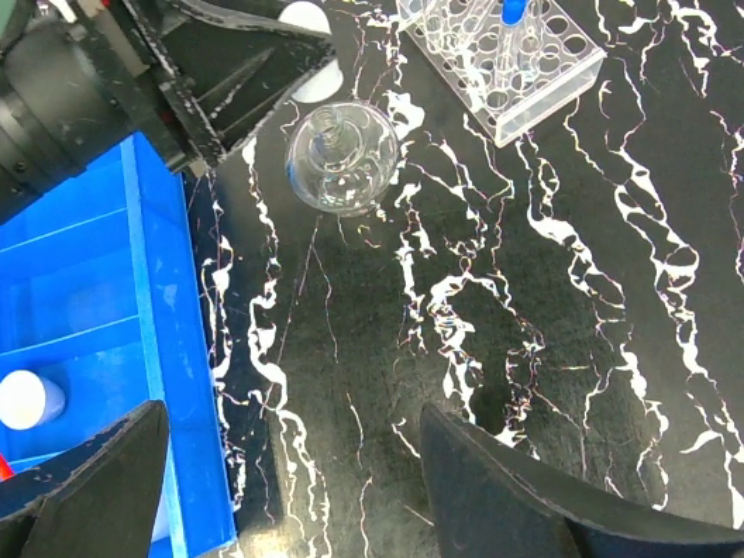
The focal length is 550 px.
Query: If you stood in front of the camera facing into its lens, which hand would be on the side of the white cup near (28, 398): right or left?
Result: right
Query: In an image editor, if I drag the gripper horizontally until it overlaps the white cup, which direction, left or right, do I drag?
Result: left
